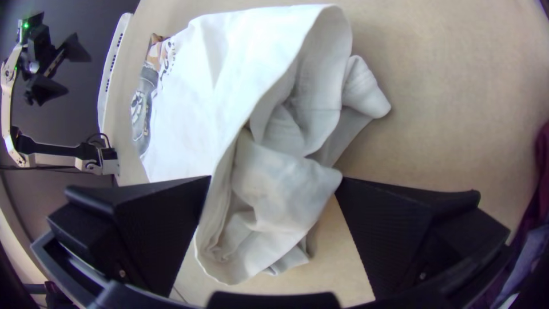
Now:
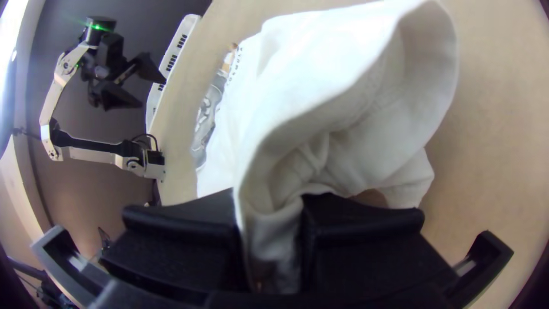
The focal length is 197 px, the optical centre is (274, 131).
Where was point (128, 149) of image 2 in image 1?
[86, 151]
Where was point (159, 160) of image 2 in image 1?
[112, 155]
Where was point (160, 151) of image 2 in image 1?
[113, 147]
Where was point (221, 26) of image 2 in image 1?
[147, 22]
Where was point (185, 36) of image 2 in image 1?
[121, 34]
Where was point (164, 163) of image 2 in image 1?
[117, 157]
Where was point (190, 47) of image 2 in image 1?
[125, 44]
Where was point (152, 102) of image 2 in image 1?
[101, 104]
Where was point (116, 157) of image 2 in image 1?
[76, 160]
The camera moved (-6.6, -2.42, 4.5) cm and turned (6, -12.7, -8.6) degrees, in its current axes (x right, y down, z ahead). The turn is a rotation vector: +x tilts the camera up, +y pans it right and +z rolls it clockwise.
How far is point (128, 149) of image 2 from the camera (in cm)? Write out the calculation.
Same point in image 1: (86, 151)
Lens distortion: too large to triangulate
Depth by eye ≈ 43.6 cm
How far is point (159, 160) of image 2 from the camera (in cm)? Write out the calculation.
Same point in image 1: (112, 155)
Lens distortion: too large to triangulate
Depth by eye ≈ 50.0 cm
